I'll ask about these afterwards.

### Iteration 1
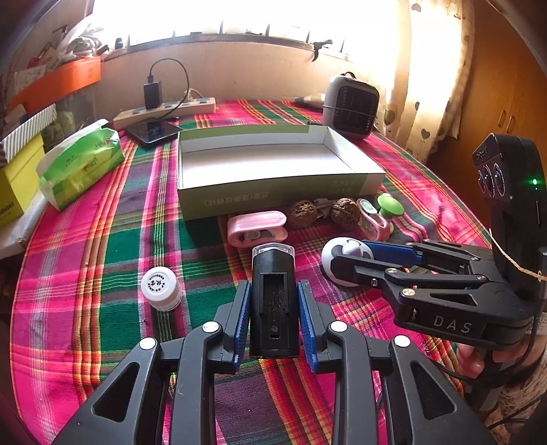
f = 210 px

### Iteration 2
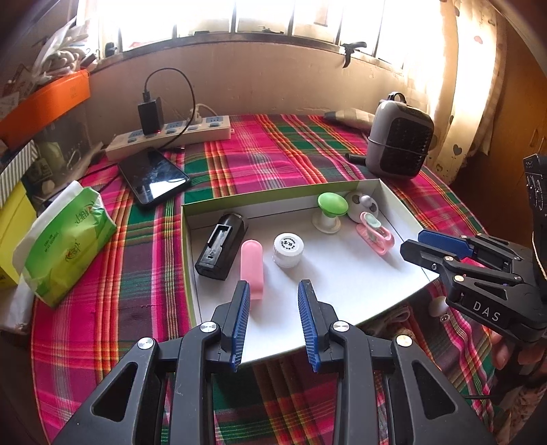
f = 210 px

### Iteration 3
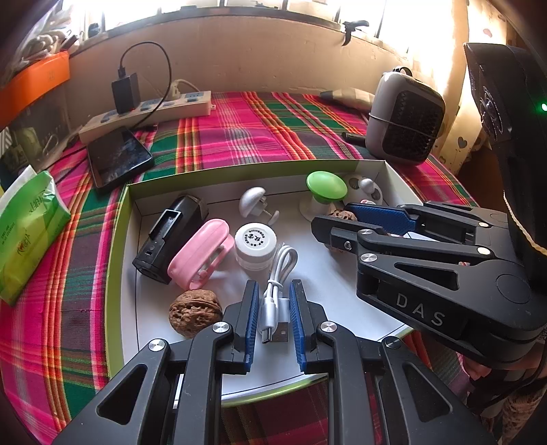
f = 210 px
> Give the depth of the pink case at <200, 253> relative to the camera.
Roughly 4.5 inches.
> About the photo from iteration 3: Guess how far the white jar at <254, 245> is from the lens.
Approximately 5.1 inches.
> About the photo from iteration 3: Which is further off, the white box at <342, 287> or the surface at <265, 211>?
The surface at <265, 211> is deeper.
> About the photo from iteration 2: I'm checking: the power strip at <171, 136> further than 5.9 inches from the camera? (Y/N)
Y
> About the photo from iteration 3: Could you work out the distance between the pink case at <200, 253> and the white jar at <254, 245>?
About 1.3 inches.
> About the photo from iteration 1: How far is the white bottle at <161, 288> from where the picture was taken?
4.7 inches or so.
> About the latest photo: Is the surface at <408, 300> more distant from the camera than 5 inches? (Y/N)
N
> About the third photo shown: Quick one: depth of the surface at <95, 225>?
It's about 5.7 inches away.
